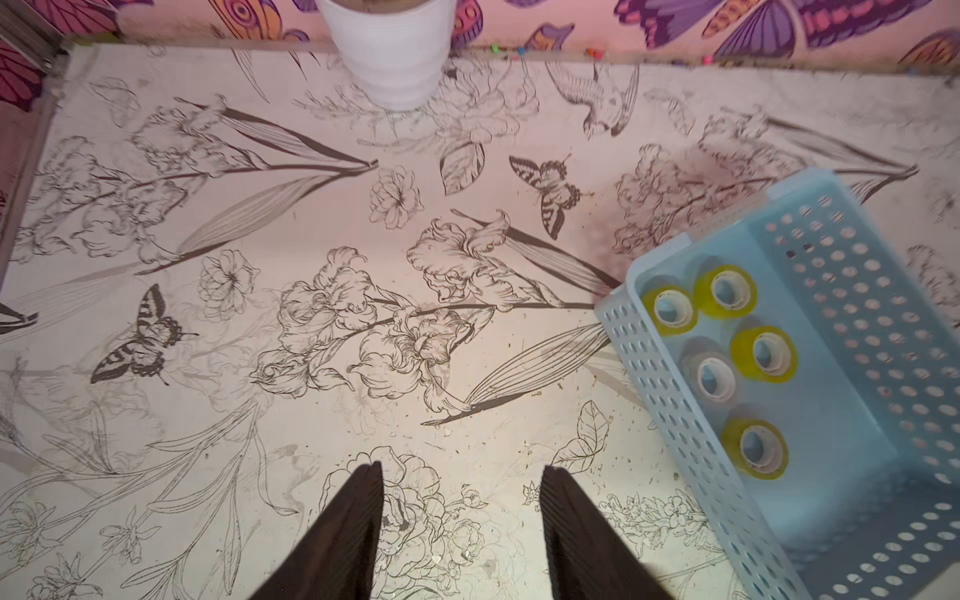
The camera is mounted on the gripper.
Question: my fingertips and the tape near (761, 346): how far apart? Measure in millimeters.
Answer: 370

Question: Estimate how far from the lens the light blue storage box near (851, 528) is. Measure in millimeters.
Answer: 294

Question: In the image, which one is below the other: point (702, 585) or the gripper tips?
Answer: point (702, 585)

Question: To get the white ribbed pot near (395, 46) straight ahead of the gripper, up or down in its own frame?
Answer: up

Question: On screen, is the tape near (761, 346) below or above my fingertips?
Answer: above

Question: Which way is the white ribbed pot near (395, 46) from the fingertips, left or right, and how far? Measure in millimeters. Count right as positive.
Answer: -57

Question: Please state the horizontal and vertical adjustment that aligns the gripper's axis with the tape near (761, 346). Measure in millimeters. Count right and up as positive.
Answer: [289, -102]

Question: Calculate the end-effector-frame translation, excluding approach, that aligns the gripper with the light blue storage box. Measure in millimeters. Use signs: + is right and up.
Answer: [339, -216]

